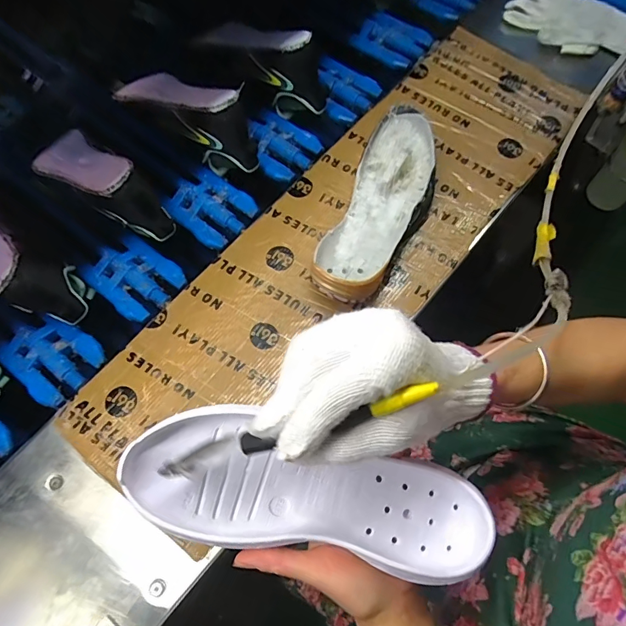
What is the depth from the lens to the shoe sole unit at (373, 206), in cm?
50.7
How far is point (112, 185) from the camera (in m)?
0.50
